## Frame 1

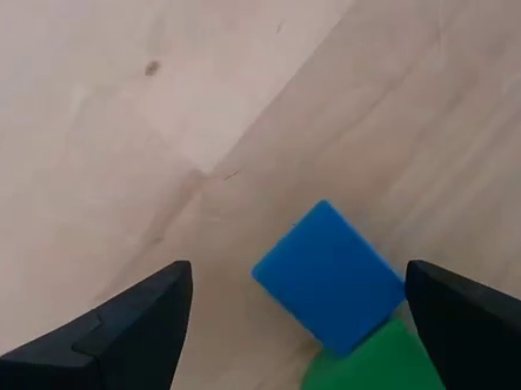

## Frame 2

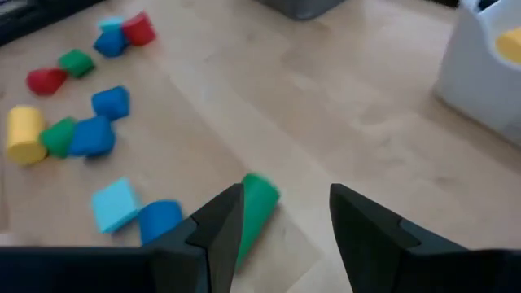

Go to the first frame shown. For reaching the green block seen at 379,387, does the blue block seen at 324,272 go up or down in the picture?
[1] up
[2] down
2
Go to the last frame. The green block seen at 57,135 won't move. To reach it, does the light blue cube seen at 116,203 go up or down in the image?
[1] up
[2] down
1
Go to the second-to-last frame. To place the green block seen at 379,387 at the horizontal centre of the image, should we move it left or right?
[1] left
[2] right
1
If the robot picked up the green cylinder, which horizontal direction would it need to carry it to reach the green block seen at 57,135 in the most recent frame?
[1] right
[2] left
2
